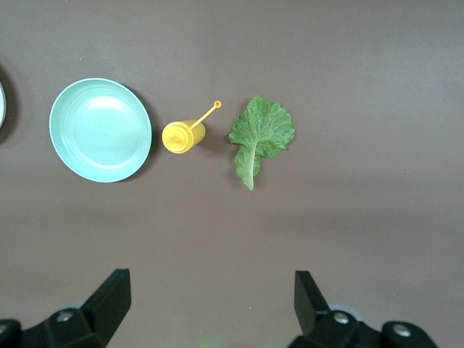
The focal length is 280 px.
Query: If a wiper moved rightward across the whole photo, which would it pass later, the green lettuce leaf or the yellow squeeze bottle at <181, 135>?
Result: the green lettuce leaf
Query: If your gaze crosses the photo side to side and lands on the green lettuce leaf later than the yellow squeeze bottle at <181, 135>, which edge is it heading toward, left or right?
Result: right
